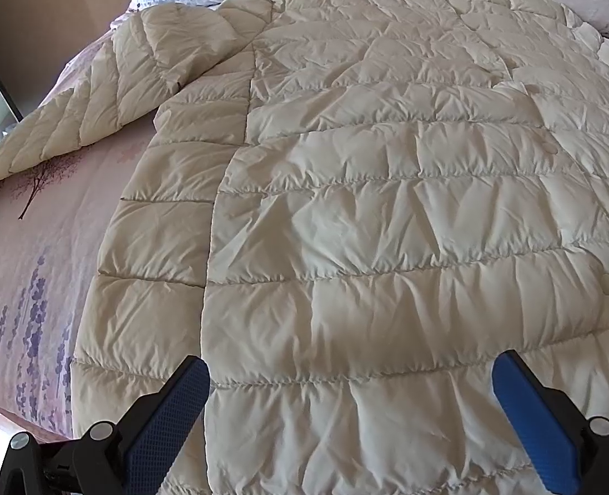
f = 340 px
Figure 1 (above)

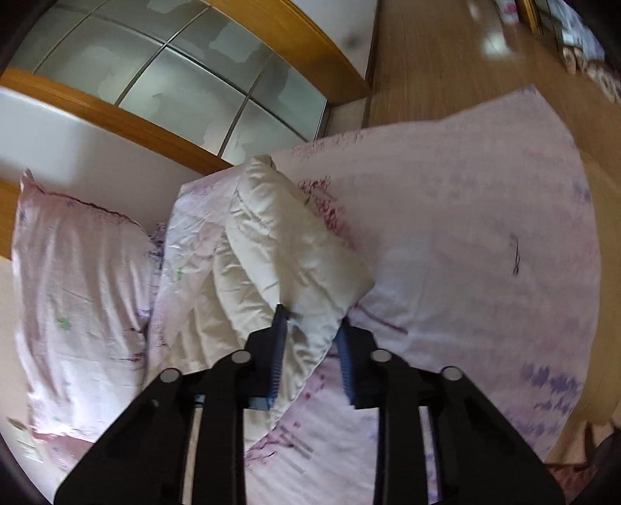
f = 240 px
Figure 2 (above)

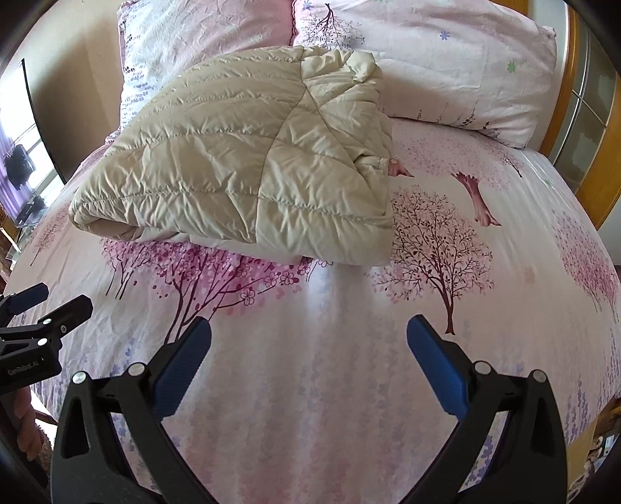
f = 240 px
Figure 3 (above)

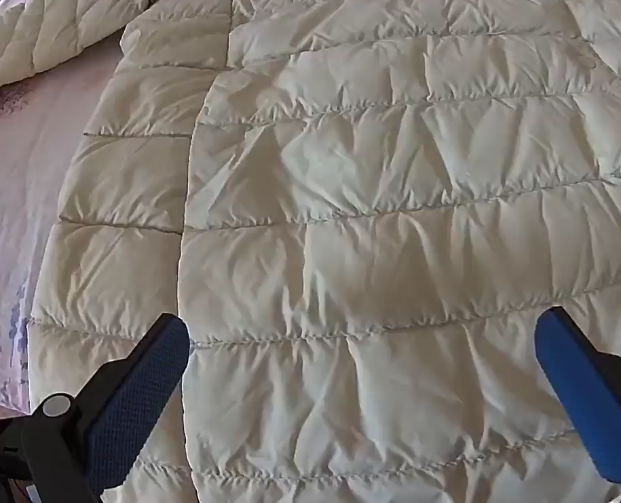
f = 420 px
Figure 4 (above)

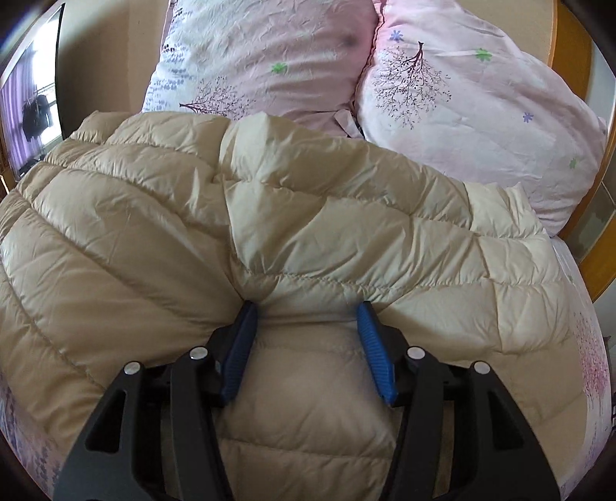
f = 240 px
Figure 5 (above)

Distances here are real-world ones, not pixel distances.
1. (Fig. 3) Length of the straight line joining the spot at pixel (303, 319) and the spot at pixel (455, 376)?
106 millimetres
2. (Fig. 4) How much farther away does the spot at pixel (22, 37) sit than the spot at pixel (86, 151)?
65 millimetres
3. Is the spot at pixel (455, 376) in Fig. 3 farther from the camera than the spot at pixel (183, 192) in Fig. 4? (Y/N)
N
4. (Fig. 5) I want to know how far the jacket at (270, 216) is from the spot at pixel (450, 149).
324 millimetres
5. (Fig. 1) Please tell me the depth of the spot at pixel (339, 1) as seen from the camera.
302 millimetres
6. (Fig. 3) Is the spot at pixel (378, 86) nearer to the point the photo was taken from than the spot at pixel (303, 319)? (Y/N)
N
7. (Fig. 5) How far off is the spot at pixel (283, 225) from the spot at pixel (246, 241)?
18 millimetres
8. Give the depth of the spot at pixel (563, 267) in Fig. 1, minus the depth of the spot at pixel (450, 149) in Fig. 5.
-162 millimetres
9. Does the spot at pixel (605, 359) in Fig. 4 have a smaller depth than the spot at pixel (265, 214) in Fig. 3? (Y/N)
Y
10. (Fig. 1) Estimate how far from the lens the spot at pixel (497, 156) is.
159 millimetres
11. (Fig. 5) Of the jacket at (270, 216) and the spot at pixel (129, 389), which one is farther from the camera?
the jacket at (270, 216)
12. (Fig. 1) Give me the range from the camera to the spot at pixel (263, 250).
156 millimetres
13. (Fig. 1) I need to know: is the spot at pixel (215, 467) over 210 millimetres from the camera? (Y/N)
N
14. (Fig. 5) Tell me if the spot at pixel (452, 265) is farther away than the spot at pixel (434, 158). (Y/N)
N
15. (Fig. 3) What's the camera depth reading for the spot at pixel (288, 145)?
153 millimetres
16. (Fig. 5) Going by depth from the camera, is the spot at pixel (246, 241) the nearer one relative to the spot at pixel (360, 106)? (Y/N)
Y
